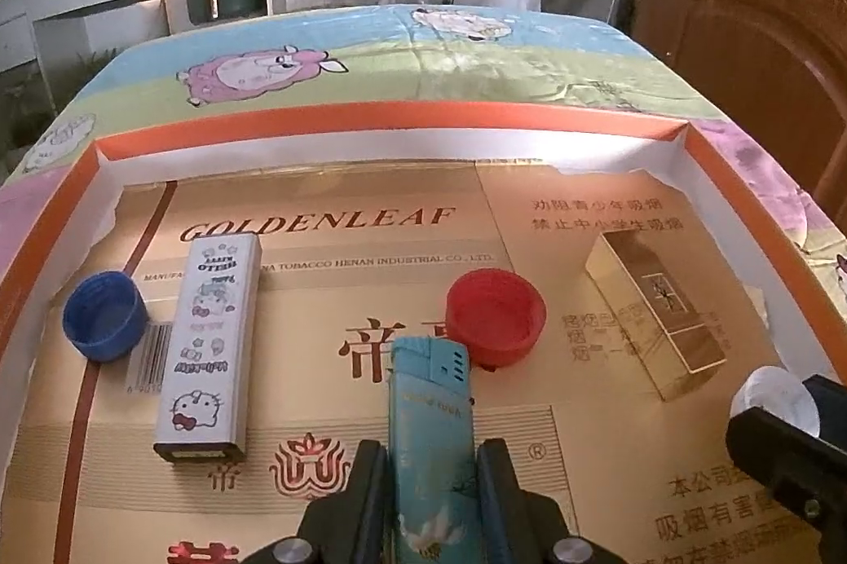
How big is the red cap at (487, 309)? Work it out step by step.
Physical size ≈ 3.1 cm
Opposite edges: (457, 279), (529, 351)
Apparent size = √((529 − 457)² + (351 − 279)²) = 102 px
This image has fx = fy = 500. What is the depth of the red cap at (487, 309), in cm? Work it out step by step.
Distance = focal length × physical size / apparent size = 500 × 3.1 / 102 = 15.2 cm
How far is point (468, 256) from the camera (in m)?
0.18
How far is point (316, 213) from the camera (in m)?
0.20
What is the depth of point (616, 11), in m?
0.95
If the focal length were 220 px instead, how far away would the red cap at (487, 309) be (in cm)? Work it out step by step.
Distance = focal length × physical size / apparent size = 220 × 3.1 / 102 = 6.7 cm
